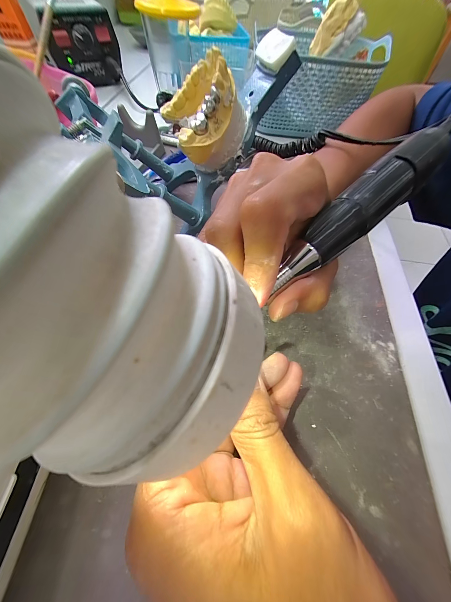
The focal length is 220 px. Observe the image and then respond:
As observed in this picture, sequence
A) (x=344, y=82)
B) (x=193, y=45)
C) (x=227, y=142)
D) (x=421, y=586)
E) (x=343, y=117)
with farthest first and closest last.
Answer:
(x=193, y=45) → (x=343, y=117) → (x=344, y=82) → (x=227, y=142) → (x=421, y=586)

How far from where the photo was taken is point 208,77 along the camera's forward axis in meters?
0.167

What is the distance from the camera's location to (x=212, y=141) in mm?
161

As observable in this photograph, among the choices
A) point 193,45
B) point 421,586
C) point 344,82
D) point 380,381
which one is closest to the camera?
point 421,586

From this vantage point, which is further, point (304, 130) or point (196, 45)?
point (196, 45)

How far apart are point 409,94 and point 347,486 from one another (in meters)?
0.362

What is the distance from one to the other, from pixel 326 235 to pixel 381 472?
0.446 ft

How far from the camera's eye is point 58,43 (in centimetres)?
35.7

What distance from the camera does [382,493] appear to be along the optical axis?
116 millimetres

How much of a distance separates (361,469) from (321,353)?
0.224 feet

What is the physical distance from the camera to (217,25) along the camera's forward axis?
406 millimetres

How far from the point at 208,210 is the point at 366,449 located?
0.675 ft

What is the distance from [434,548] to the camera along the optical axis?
0.104m

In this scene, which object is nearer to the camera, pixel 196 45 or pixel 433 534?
pixel 433 534

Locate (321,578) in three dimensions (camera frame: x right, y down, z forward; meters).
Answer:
(0.024, 0.070, 0.052)

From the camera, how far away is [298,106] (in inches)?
12.21

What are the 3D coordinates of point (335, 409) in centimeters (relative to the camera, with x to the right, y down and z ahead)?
(7.0, 7.0, 13.8)

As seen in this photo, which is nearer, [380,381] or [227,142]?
[380,381]

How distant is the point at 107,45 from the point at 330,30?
1.120 feet

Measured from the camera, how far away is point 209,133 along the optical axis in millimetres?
159

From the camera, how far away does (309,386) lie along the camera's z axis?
0.477ft

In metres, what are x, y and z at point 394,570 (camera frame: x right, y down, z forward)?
(0.081, 0.129, 0.099)

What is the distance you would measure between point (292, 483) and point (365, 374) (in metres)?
0.114
